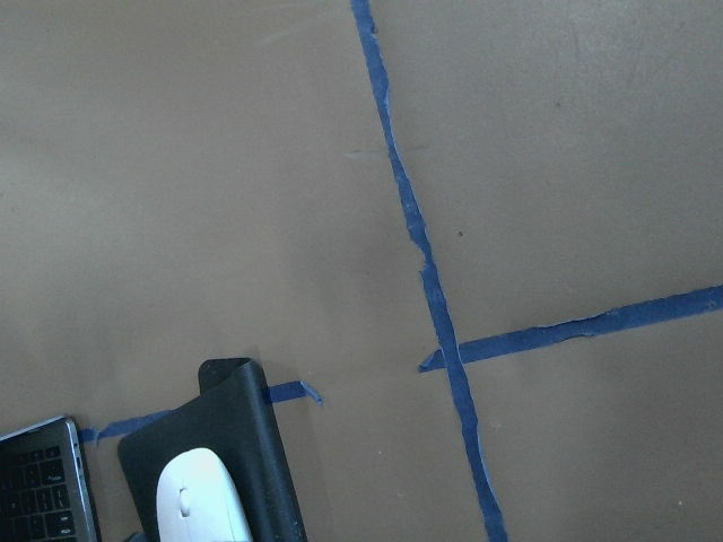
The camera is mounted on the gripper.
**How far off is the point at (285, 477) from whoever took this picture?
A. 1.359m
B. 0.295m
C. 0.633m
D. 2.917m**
B. 0.295m

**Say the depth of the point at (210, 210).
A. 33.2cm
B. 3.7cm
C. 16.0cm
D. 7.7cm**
A. 33.2cm

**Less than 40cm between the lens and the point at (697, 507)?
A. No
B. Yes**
B. Yes

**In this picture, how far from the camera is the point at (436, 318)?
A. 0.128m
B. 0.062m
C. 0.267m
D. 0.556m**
C. 0.267m

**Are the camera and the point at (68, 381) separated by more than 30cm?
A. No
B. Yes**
B. Yes

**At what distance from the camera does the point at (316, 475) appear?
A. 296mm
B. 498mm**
A. 296mm

